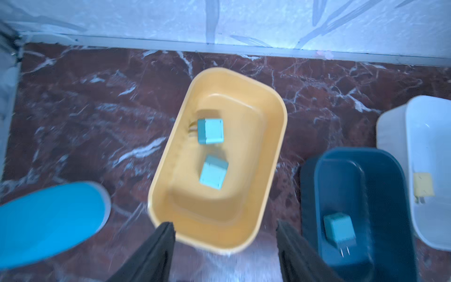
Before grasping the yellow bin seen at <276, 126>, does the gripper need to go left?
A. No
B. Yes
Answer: A.
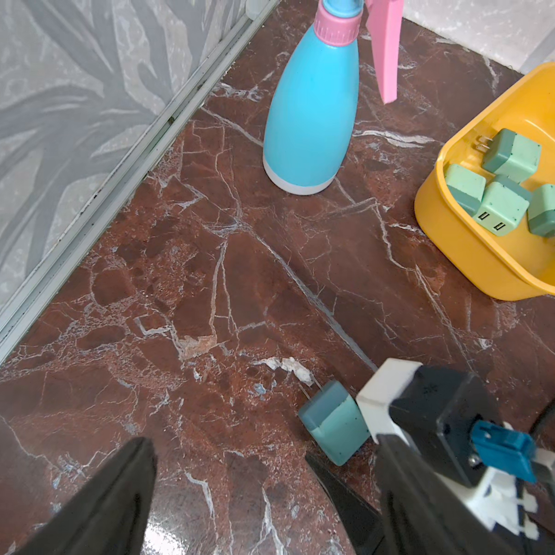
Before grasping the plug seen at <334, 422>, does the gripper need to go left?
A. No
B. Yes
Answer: A.
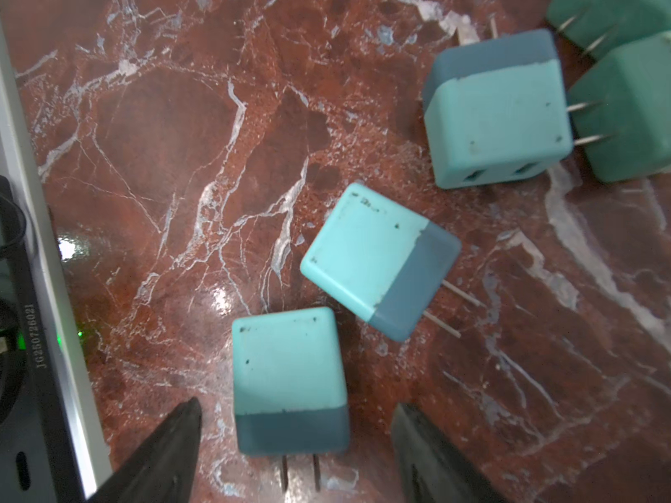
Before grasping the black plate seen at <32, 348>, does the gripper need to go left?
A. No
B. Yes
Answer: B.
